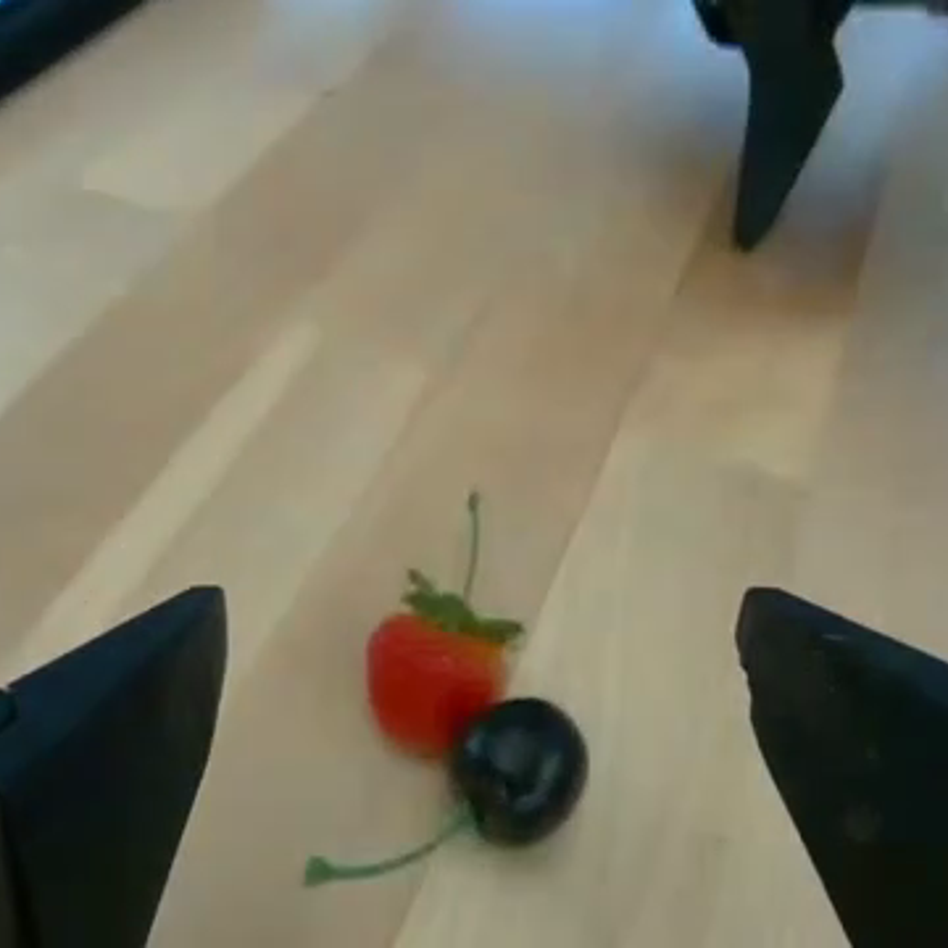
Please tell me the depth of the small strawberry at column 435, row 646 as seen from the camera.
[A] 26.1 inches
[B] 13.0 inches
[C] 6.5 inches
C
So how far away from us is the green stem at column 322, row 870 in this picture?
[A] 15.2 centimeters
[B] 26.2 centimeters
A
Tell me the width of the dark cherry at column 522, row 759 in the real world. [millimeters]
23 millimeters
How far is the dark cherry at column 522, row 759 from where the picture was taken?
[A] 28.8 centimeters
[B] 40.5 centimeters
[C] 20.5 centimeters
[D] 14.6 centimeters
D
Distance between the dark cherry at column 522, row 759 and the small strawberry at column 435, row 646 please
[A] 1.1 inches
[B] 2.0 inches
A
